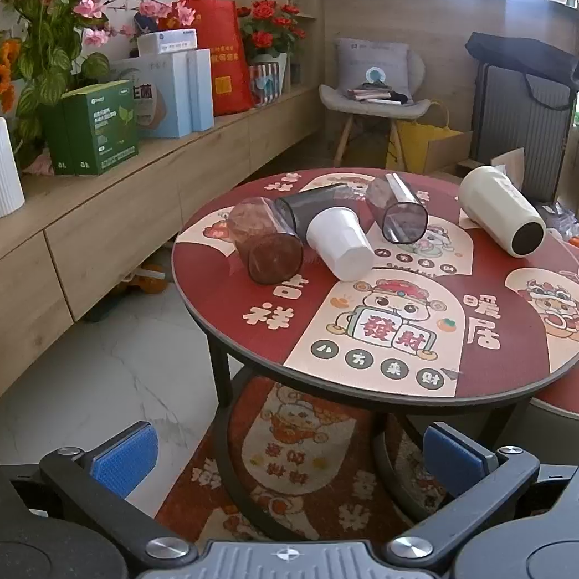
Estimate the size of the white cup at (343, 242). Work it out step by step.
Actual span ≈ 8.5 cm
Endpoints: (319, 213), (368, 271)
Span in pixels = √((368 - 319)² + (271 - 213)²) = 76 px
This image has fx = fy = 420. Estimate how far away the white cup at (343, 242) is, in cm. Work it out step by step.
Distance = focal length × actual span / span in pixels = 420 × 8.5 / 76 = 47.0 cm
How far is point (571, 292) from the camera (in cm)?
45.0
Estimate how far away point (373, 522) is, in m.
0.666
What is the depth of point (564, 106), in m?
1.349
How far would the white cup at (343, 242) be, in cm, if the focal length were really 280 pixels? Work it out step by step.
Distance = focal length × actual span / span in pixels = 280 × 8.5 / 76 = 31.3 cm
